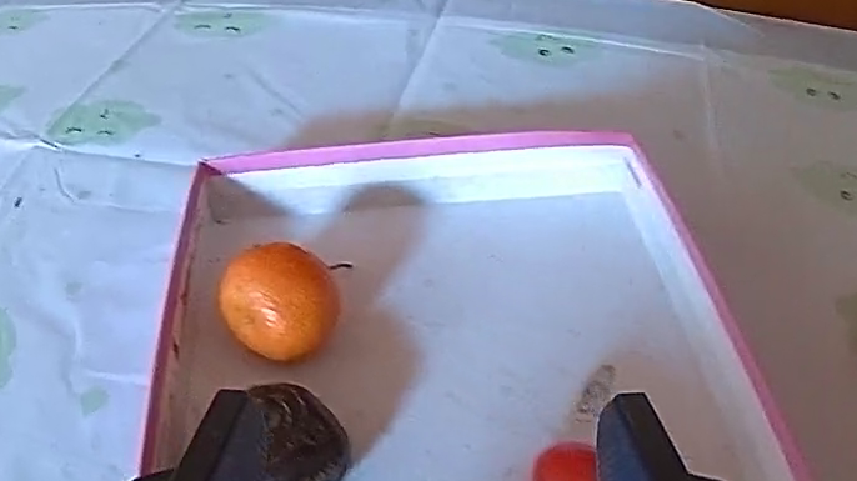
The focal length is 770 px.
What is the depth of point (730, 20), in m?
0.48
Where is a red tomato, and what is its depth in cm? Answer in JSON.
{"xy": [561, 475], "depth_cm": 20.6}
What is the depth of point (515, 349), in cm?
27.0
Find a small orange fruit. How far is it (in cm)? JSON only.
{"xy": [277, 294], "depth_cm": 24.4}
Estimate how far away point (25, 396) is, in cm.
25.4
